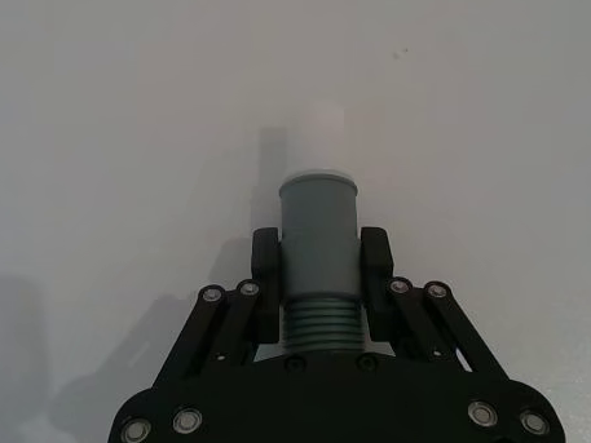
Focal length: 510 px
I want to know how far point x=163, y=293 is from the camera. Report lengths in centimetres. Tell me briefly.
The z-distance from the camera to point x=163, y=293 is 16.9 centimetres.
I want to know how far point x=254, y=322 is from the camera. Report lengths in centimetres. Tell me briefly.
The z-distance from the camera to point x=254, y=322 is 14.7 centimetres.
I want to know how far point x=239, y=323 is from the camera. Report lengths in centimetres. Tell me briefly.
The z-distance from the camera to point x=239, y=323 is 14.1 centimetres.
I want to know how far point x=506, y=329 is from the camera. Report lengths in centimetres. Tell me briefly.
The z-distance from the camera to point x=506, y=329 is 17.0 centimetres.
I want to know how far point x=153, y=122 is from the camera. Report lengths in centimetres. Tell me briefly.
The z-distance from the camera to point x=153, y=122 is 19.3 centimetres.
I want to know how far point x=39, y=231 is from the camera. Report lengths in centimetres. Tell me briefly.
The z-distance from the camera to point x=39, y=231 is 17.4 centimetres.
